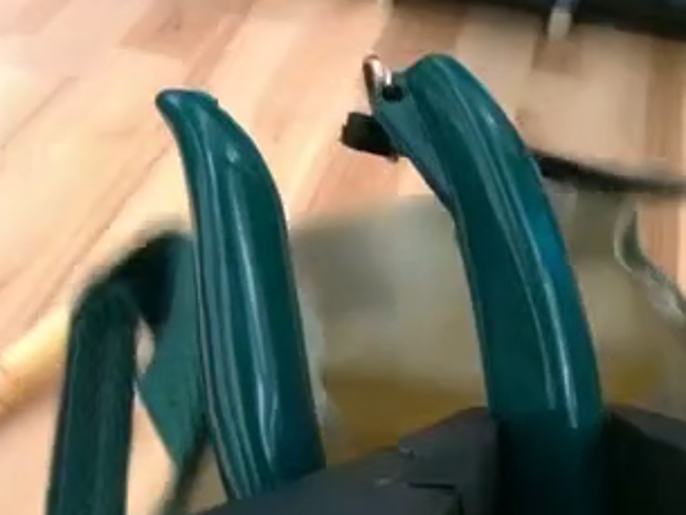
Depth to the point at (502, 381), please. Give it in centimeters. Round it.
10 centimeters
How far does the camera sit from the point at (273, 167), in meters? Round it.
0.36 meters
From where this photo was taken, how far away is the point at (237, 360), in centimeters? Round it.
10 centimeters
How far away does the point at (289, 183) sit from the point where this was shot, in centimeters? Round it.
36 centimeters
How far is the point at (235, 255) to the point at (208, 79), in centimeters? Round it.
33 centimeters
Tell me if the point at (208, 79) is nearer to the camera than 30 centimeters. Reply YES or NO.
NO
